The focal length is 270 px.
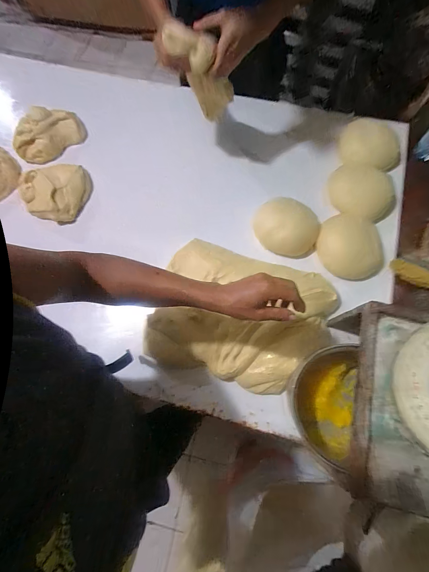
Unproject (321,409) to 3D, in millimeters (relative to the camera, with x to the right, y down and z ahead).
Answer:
(251, 289, 629)

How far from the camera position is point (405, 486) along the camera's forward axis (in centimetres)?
42.2

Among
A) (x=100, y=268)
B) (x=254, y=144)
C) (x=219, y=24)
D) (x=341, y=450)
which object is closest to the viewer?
(x=100, y=268)

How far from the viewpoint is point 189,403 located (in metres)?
0.66

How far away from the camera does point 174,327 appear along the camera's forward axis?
0.65 meters

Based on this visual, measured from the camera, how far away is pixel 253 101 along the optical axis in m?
0.96

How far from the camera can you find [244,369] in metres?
0.63

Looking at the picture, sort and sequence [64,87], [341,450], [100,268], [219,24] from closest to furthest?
[100,268] < [219,24] < [341,450] < [64,87]

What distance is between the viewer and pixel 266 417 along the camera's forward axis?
64.2 cm

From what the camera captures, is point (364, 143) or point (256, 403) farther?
point (364, 143)

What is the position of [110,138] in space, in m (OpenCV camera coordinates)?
(-0.402, -0.566, 1.036)

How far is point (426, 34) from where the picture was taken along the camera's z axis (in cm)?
84.4

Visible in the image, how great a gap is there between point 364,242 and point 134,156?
0.88 metres

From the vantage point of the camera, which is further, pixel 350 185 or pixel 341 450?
pixel 350 185

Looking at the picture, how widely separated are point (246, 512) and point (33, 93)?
162.1cm

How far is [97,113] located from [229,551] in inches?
60.03

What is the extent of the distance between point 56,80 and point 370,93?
1206 millimetres

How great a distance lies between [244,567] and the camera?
762 mm

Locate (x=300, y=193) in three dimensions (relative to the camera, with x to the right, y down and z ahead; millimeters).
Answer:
(275, -294, 858)

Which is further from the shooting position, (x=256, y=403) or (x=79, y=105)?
(x=79, y=105)

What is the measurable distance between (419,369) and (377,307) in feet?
0.38

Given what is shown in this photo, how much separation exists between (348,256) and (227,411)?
50.0 cm

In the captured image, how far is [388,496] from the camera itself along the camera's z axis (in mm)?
424
